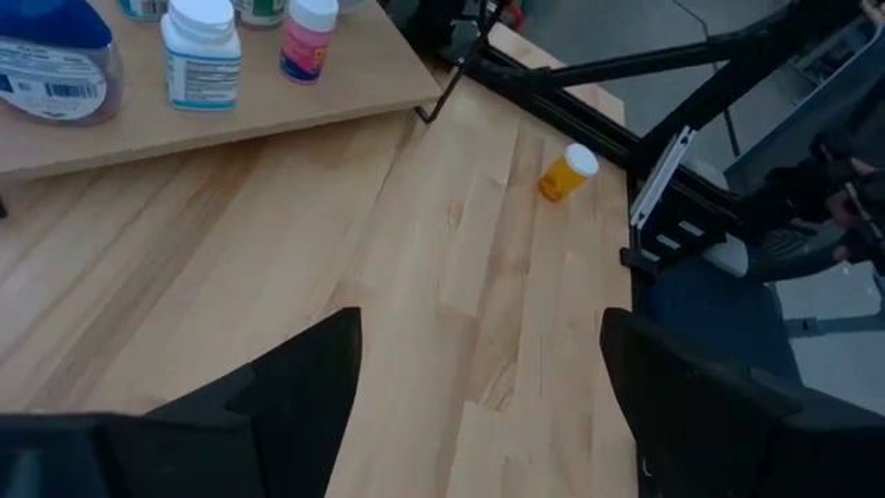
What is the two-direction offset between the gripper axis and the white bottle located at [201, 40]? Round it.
Left by 0.18 metres; up by 0.09 metres
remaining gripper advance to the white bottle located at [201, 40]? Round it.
0.24 metres
